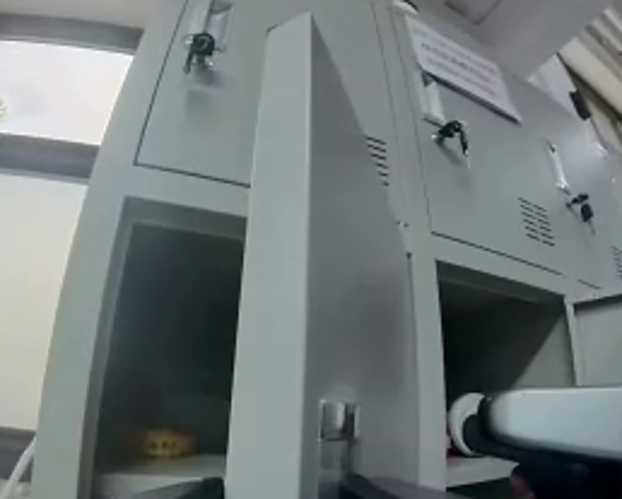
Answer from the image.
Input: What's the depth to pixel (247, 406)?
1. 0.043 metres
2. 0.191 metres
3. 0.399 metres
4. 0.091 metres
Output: 4
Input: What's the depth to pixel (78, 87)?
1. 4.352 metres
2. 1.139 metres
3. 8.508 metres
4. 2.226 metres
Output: 2
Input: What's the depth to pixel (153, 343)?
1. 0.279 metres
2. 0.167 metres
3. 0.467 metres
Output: 3
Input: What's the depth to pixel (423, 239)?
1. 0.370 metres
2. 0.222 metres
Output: 1
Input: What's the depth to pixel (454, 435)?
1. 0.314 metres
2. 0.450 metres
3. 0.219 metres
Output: 2
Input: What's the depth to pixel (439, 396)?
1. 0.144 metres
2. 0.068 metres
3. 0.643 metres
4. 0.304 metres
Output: 4
